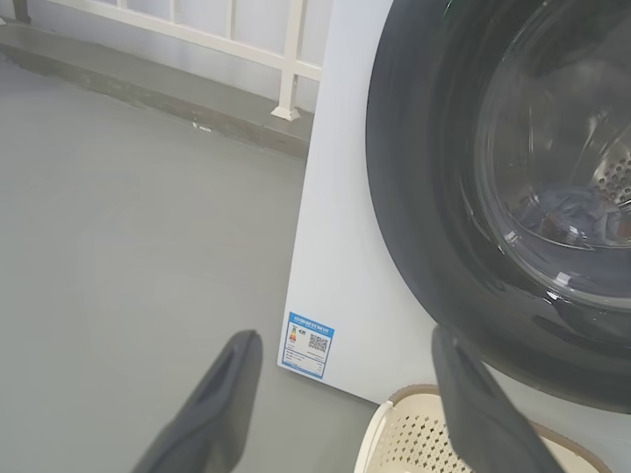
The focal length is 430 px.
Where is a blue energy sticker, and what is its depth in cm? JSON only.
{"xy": [306, 334], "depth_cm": 60.8}
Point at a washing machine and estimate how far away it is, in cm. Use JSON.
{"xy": [614, 152], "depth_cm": 40.1}
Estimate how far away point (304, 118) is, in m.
1.29
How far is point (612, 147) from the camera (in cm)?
40.0
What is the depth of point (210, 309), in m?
0.76
